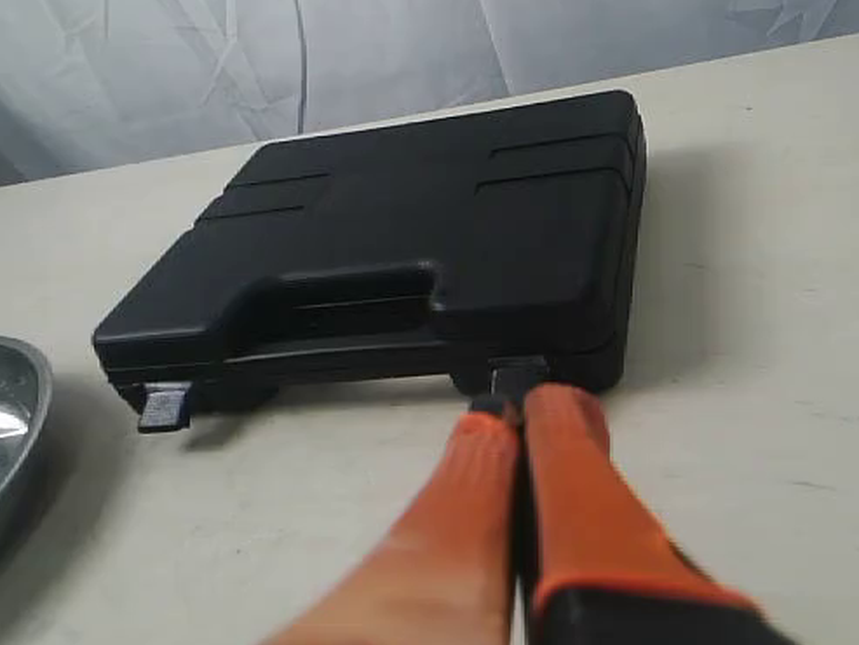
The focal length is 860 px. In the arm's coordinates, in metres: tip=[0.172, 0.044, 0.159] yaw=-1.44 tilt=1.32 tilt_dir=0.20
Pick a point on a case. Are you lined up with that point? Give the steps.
Case: pixel (426, 236)
Spot straight below the gripper: below the image
Gap right in the image: about -0.090 m
Gap up in the image: about 0.279 m
Image right, in the arm's axes = (cos(yaw), sin(yaw)) = (cos(-1.44), sin(-1.44)) = (0.130, -0.991)
Image up, in the arm's axes = (-sin(yaw), cos(yaw)) = (0.991, 0.130)
Move = gap right * image right + gap up * image up = -0.090 * (0.130, -0.991) + 0.279 * (0.991, 0.130) = (0.265, 0.125) m
Target = tip + move = (0.172, 0.044) + (0.265, 0.125) = (0.437, 0.169) m
Length of the move = sqrt(0.265^2 + 0.125^2) = 0.293 m
Lined up (within 0.02 m)? 0.293 >= 0.02, so no
